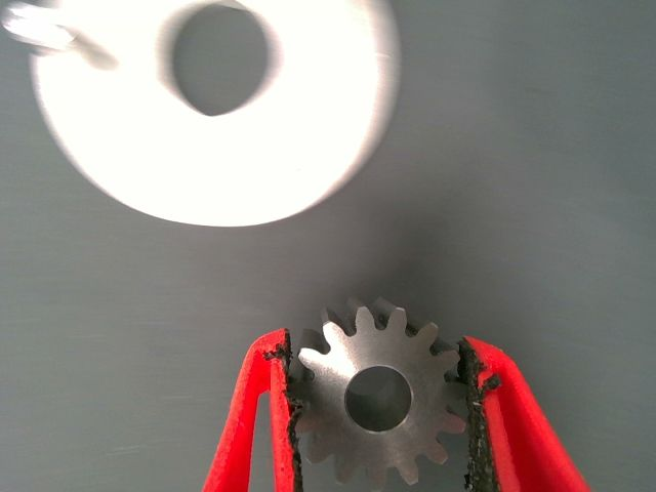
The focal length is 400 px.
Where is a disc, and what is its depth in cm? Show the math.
Location: (215, 123)
Edge pixels: (43, 113), (385, 113)
Size in pixels = 385 - 43 = 342 px
Real size ≈ 14.2 cm
Distance from the camera = focal length · real size / size in pixels = 400 · 14.2 / 342 = 16.6 cm
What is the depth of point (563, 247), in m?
0.171
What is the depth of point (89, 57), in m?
0.158
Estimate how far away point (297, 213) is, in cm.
16.6
